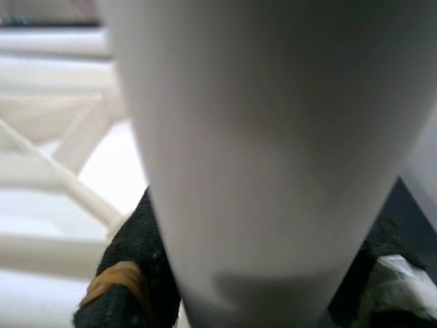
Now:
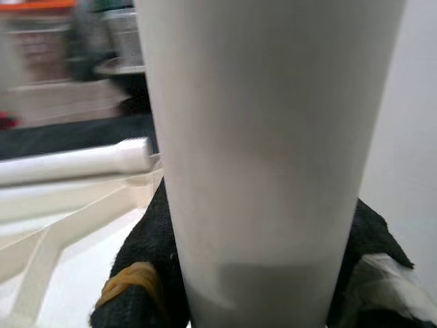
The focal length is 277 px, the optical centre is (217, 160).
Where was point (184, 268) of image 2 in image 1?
moved
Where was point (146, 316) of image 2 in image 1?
on the gripper
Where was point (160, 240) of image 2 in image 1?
on the gripper
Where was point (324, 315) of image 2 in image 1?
on the gripper
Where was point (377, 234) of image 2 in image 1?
on the gripper
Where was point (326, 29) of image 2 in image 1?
out of view
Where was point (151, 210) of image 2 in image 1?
on the gripper
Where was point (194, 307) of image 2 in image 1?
on the gripper
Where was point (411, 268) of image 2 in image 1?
on the gripper
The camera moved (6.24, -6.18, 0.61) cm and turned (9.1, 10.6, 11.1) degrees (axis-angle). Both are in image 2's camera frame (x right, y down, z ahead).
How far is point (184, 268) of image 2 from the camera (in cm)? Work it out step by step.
Match in image 1: it moved, so can't triangulate
Estimated depth ≈ 5.8 cm
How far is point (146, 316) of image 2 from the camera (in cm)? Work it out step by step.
Match in image 1: it moves with the camera, so can't triangulate
Estimated depth ≈ 5.5 cm
